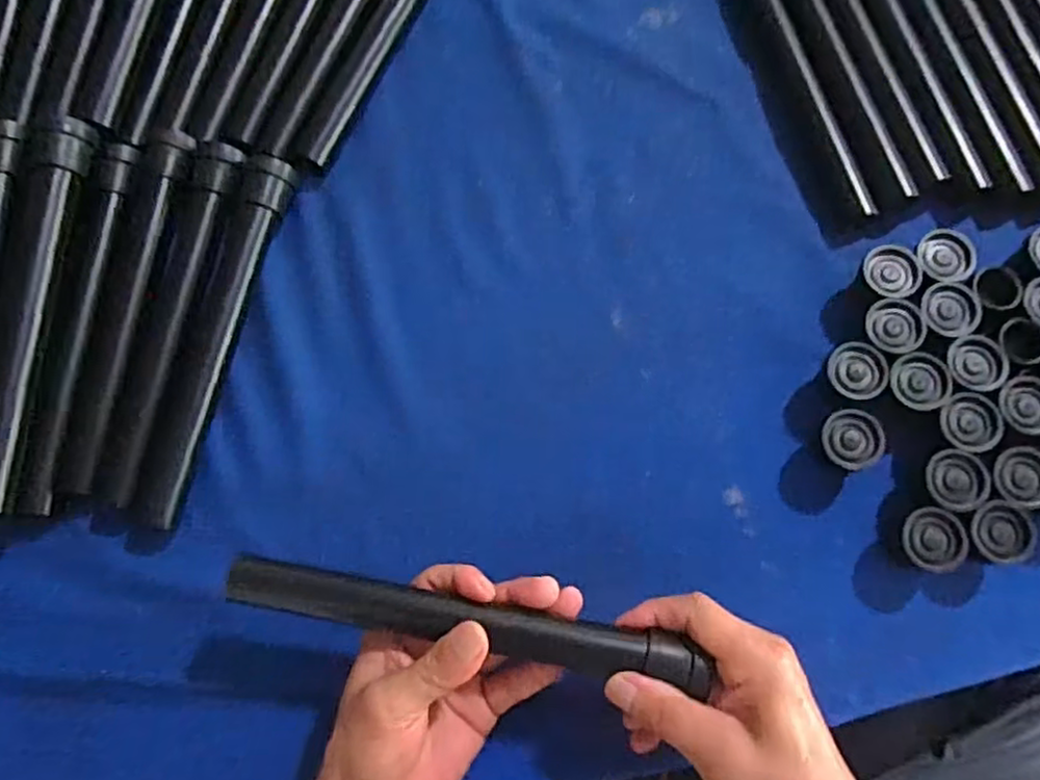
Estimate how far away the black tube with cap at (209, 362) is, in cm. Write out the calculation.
Opposite edges: (278, 157), (143, 527)
Physical size ≈ 25.3 cm
Apparent size = √((278 - 143)² + (527 - 157)²) = 394 px
Focal length ≈ 700 px
Distance = focal length · physical size / apparent size = 700 · 25.3 / 394 = 44.9 cm
